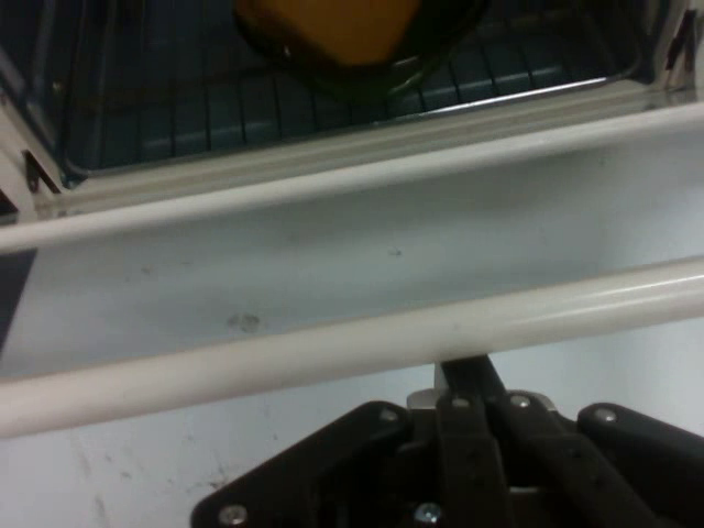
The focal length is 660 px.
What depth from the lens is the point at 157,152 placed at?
1.485ft

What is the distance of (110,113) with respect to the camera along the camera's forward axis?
0.474m

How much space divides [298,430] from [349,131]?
0.189m

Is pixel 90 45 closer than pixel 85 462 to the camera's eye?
No

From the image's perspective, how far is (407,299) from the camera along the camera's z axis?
16.40 inches

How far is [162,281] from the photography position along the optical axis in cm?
44.7

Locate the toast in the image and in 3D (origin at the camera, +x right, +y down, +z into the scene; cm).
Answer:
(330, 28), at (-1.3, -14.2, 40.3)

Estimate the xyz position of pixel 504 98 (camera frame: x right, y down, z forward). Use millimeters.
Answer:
(97, -105, 427)

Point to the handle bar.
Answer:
(330, 353)

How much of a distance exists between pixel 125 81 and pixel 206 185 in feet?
0.441

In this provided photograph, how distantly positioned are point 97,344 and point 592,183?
1.117 feet

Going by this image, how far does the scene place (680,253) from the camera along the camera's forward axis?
0.411 meters

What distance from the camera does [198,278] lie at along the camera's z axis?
1.458 ft

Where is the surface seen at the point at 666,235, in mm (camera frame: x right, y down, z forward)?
(196, -17, 420)

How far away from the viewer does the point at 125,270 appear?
1.496 ft

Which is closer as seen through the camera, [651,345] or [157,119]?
[651,345]

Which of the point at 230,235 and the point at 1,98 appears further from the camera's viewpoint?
the point at 230,235

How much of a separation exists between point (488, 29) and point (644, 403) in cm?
27.7

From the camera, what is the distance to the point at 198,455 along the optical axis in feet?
1.237
